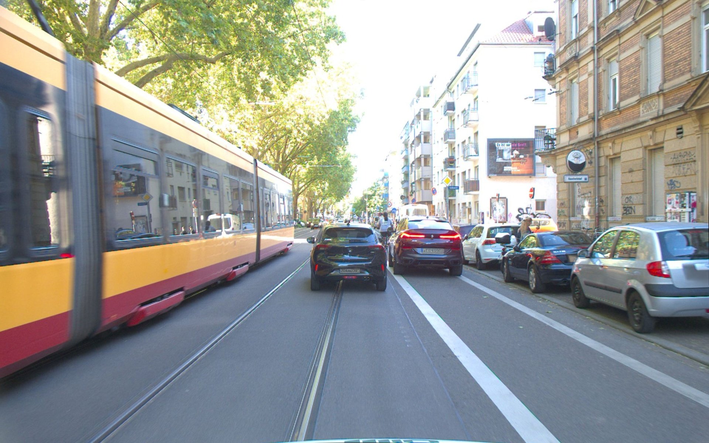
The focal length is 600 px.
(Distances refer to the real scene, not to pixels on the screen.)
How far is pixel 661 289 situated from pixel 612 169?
17.5m

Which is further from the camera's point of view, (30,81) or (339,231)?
(339,231)

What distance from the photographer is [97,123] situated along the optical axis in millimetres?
6800

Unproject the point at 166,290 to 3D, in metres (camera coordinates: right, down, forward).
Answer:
(-2.89, 1.04, 8.91)

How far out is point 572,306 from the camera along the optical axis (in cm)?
1113

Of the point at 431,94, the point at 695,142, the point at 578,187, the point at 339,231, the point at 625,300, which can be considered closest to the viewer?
the point at 625,300

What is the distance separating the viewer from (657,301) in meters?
8.13

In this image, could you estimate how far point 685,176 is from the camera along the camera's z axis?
18653 mm

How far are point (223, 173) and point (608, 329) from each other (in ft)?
26.4

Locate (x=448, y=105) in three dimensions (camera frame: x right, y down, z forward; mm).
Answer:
(8721, -10635, 58916)

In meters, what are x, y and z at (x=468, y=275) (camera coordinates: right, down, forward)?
(3.16, 1.61, 17.38)

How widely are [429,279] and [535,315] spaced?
624 cm

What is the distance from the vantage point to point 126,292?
24.0ft

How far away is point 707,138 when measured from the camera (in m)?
17.6

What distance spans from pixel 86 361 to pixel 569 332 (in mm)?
6392

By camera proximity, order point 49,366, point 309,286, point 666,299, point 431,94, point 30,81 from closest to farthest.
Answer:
1. point 30,81
2. point 49,366
3. point 666,299
4. point 309,286
5. point 431,94

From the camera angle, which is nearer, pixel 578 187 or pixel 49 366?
pixel 49 366

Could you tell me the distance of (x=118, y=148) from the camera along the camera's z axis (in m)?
7.27

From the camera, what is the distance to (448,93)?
6212 centimetres

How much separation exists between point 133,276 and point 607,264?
283 inches

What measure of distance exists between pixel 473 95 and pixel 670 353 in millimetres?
44709

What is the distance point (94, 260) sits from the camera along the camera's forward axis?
20.8ft

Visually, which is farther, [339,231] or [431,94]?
[431,94]
